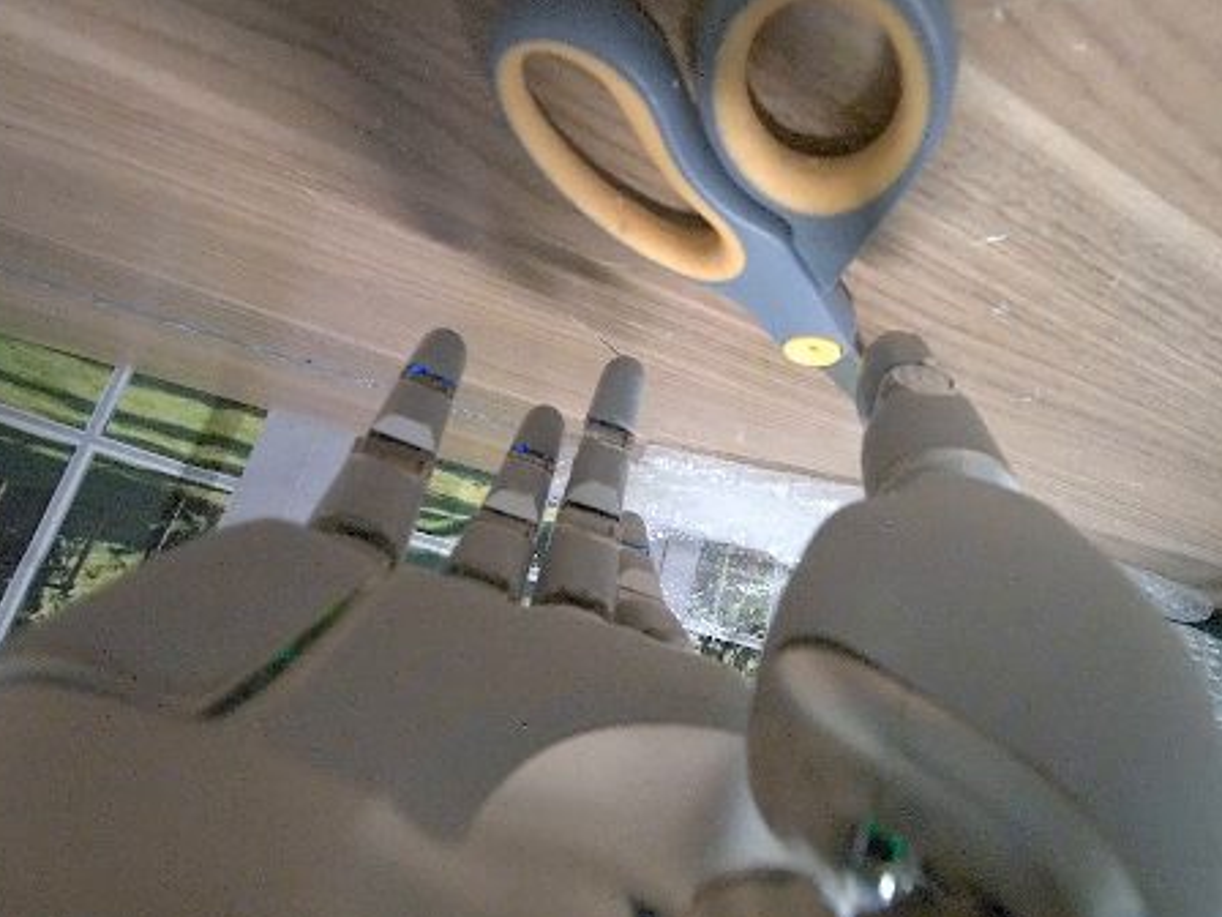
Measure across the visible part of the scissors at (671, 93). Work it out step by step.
True size ≈ 7.6 cm
Endpoints: (495, 31), (912, 178)
Size in pixels = √((912 − 495)² + (178 − 31)²) = 442 px
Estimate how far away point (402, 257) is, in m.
0.21
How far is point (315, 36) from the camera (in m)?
0.13
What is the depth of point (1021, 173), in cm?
12.0
